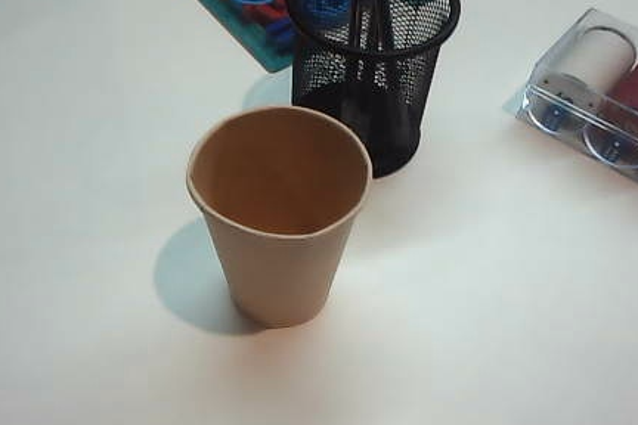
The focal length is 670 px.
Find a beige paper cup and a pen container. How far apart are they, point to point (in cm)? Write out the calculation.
Beige paper cup: at (278, 174), depth: about 32.6 cm
Pen container: at (366, 56), depth: about 32.0 cm
Difference across the image: about 7.1 cm
Depth difference = 32.6 - 32.0 = 0.6 cm
Distance = sqrt(difference across the image^2 + depth difference^2) = sqrt(7.1^2 + 0.6^2) = 7.1 cm
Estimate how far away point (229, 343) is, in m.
0.331
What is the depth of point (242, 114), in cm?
29.6
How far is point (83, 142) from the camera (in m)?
0.407
